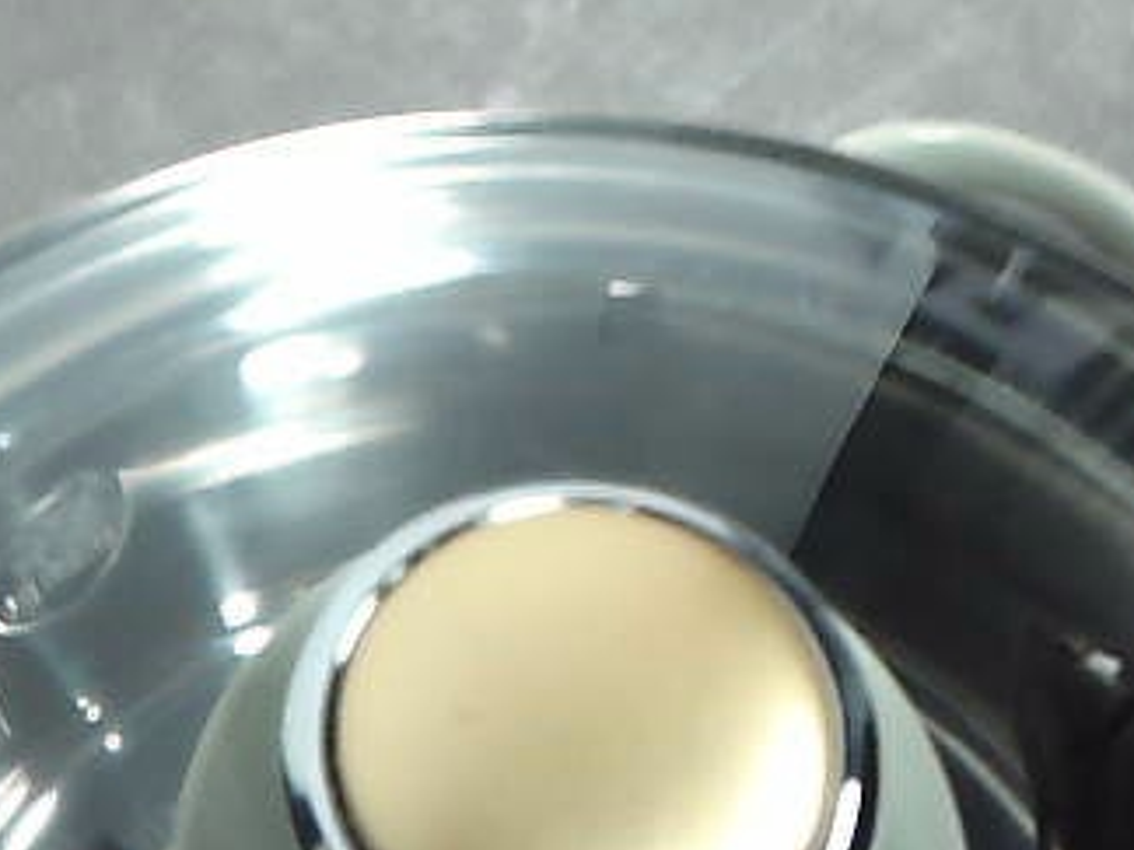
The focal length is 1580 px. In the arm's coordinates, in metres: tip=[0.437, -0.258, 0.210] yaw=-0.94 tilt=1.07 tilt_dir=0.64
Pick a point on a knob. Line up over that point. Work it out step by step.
Knob: at (589, 820)
Going straight down, the gripper lands at: (482, 676)
Error right in the image ≈ 0.009 m
Error up in the image ≈ -0.014 m
Image right, in the arm's axes = (cos(yaw), sin(yaw)) = (cos(-0.94), sin(-0.94)) = (0.590, -0.808)
Image up, in the arm's axes = (-sin(yaw), cos(yaw)) = (0.808, 0.590)
Move = error right × image right + error up × image up = 0.009 × (0.590, -0.808) + (-0.014) × (0.808, 0.590) = (-0.006, -0.016) m
Target = tip + move = (0.437, -0.258) + (-0.006, -0.016) = (0.431, -0.274) m
Length of the move = √((-0.006)² + (-0.016)²) = 0.017 m
Lined up already (within 0.02 m)? 0.017 < 0.02, so yes
